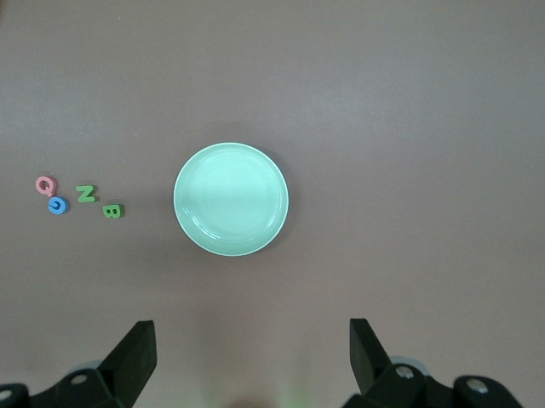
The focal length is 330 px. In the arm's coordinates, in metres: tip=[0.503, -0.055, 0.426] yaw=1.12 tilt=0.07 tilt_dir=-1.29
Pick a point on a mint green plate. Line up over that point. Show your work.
Mint green plate: at (230, 187)
Where the gripper would land: (278, 200)
Offset right in the image ≈ -0.086 m
Offset up in the image ≈ 0.023 m
Image right, in the arm's axes = (cos(yaw), sin(yaw)) = (cos(1.12), sin(1.12)) = (0.436, 0.900)
Image up, in the arm's axes = (-sin(yaw), cos(yaw)) = (-0.900, 0.436)
Move = offset right * image right + offset up * image up = -0.086 * (0.436, 0.900) + 0.023 * (-0.900, 0.436) = (-0.058, -0.067) m
Target = tip + move = (0.503, -0.055) + (-0.058, -0.067) = (0.445, -0.122) m
Length of the move = sqrt((-0.058)^2 + (-0.067)^2) = 0.089 m
Lined up before the move (within 0.02 m)? 0.089 >= 0.02, so no
